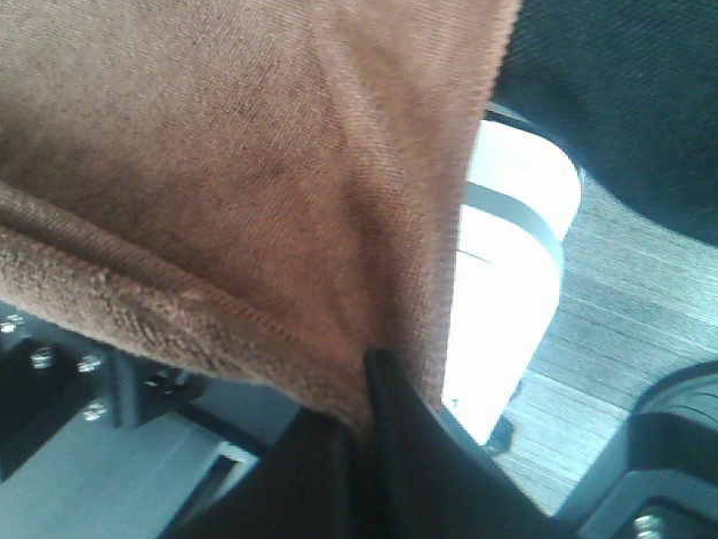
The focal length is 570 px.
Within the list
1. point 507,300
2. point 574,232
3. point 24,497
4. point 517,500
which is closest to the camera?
point 517,500

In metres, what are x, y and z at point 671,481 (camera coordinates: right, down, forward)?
(0.108, 0.073, 0.203)

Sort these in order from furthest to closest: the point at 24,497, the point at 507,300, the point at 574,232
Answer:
the point at 574,232 → the point at 507,300 → the point at 24,497

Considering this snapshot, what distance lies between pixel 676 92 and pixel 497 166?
40.0 cm

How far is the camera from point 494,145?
564 millimetres

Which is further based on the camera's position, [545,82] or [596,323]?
[596,323]

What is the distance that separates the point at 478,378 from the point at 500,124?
0.811 feet

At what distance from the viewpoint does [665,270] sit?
101.1 cm

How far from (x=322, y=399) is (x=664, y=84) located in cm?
14.3

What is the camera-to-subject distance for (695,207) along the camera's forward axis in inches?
7.31

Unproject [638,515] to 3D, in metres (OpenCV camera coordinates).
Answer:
(0.099, 0.087, 0.208)

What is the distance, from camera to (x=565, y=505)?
0.720 ft

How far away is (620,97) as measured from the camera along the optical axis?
0.17 meters

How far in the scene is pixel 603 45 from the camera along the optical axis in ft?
0.56

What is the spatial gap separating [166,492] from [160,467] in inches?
0.56

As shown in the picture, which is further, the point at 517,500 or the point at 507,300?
the point at 507,300

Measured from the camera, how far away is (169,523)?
1.088 feet

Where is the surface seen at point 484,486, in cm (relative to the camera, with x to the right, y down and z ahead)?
(1.6, 2.7, 7.3)

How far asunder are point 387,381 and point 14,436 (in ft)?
0.73

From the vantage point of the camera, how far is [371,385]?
0.336 feet

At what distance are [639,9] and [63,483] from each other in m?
0.33

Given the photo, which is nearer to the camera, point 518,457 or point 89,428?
point 89,428

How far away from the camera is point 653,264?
1011 mm
